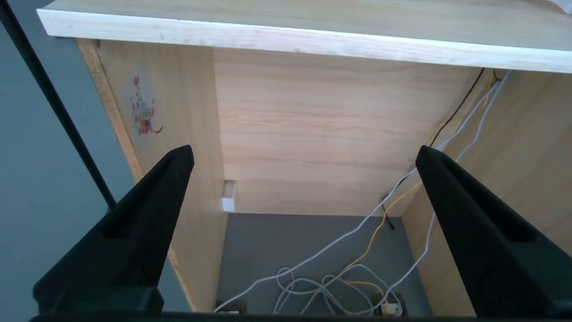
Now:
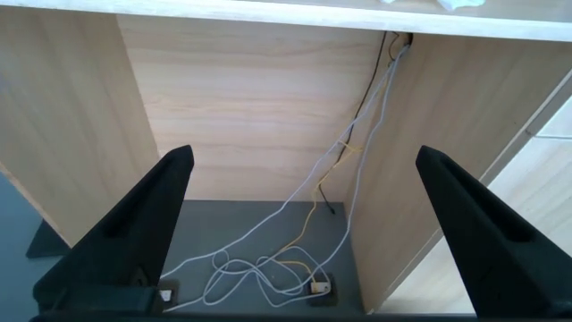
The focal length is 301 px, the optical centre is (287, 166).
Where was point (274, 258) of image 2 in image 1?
[341, 278]
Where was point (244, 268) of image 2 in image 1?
[311, 288]
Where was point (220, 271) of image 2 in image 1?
[286, 291]
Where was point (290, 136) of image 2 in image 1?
[364, 152]
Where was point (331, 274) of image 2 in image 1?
[399, 294]
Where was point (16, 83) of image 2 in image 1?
[166, 114]
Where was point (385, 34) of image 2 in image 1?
hidden
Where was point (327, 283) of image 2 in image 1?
[398, 305]
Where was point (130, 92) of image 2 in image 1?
[214, 108]
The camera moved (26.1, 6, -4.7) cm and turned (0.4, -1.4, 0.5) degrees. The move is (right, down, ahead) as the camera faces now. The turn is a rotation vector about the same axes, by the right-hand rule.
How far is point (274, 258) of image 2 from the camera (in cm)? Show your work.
Same point in image 1: (341, 278)
Lens distortion: small
Corrected for the turn = (341, 278) rotated by (-0.4, 1.4, -0.5) degrees = (350, 280)
Parallax in x = 350 − 274 = 76 px
Pixels from centre = 350 − 287 = 63 px
Depth = (focal length × move right − pixels from centre × move ahead) ÷ parallax = (301 × 26.1 − 63 × (-4.7)) ÷ 76 = (7856.1 − (-296.1)) ÷ 76 = 8152.2 ÷ 76 = 107.3 cm
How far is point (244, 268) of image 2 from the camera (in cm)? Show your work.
Same point in image 1: (311, 288)
Lens distortion: small
Corrected for the turn = (311, 288) rotated by (-0.4, 1.4, -0.5) degrees = (320, 290)
Parallax in x = 320 − 244 = 76 px
Pixels from centre = 320 − 287 = 33 px
Depth = (focal length × move right − pixels from centre × move ahead) ÷ parallax = (301 × 26.1 − 33 × (-4.7)) ÷ 76 = (7856.1 − (-155.1)) ÷ 76 = 8011.2 ÷ 76 = 105.4 cm
